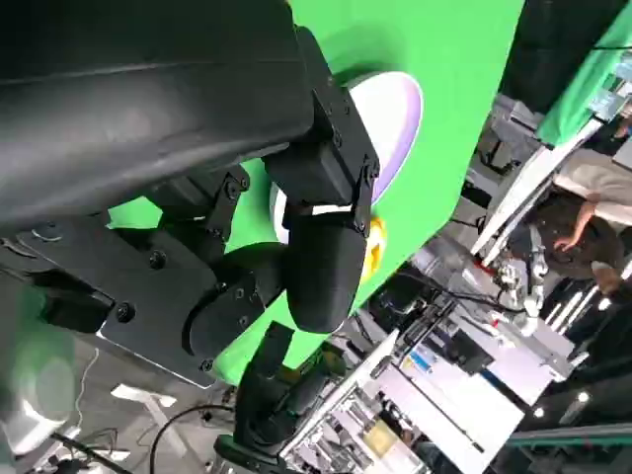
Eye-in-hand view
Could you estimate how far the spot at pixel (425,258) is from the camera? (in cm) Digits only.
283.3

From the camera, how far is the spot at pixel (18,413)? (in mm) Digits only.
318

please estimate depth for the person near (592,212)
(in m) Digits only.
2.558

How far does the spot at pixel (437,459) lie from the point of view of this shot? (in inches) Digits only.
126.6

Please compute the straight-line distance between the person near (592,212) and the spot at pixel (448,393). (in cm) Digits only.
168.1

